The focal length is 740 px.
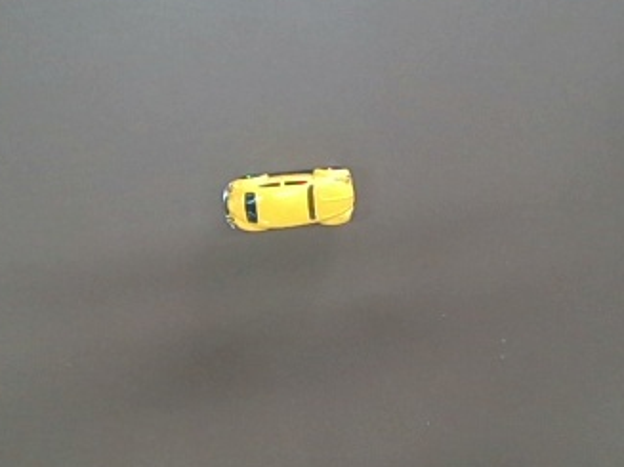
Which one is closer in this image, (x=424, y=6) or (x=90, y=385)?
(x=424, y=6)

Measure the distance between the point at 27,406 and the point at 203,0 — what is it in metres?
0.391

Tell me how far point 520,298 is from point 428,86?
8.18 inches

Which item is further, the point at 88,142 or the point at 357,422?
the point at 357,422

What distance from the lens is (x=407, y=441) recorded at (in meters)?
0.696

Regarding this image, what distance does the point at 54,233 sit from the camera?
626 millimetres

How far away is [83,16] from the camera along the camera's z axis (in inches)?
23.10

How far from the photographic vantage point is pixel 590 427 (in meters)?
0.706

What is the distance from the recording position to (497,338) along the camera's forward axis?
67.8cm

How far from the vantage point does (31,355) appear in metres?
0.649

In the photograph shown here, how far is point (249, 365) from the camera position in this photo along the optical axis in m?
0.667

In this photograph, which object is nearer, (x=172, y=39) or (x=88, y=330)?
(x=172, y=39)

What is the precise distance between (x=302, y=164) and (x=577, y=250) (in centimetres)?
25.7

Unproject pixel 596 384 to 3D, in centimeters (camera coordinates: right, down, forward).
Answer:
(26.3, 14.0, 69.6)

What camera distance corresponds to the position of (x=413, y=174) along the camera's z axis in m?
0.638

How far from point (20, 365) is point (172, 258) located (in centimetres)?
17.0

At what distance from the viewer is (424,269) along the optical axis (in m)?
0.658

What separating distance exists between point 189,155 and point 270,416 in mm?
250

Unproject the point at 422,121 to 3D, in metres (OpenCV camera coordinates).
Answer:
(0.093, -0.095, 0.627)

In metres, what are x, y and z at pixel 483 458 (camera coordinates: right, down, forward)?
(0.161, 0.212, 0.706)

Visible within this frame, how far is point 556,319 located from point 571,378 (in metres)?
0.061
